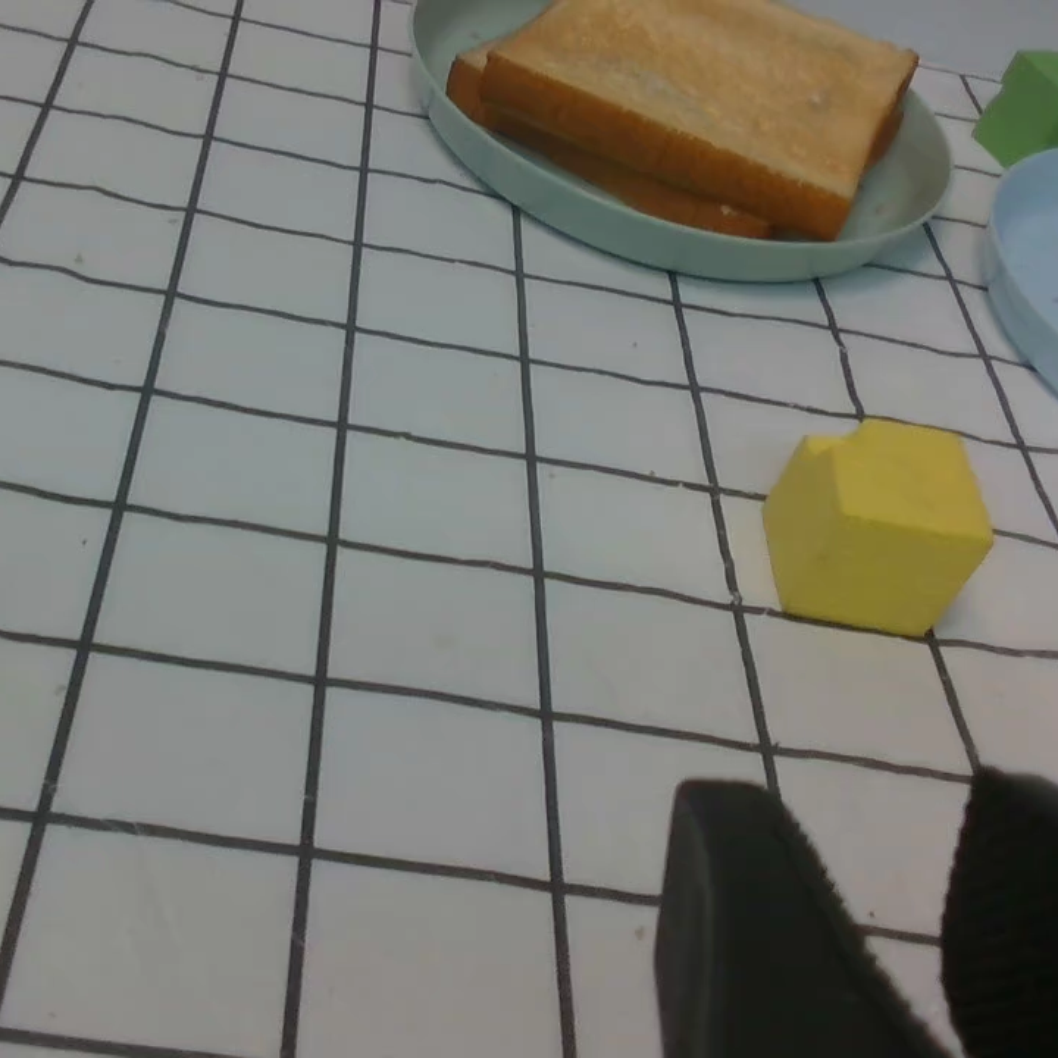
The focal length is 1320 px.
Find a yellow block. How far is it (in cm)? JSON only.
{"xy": [877, 531], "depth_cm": 28.9}
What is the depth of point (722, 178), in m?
0.396
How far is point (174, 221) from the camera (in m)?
0.374
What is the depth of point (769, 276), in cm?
40.2
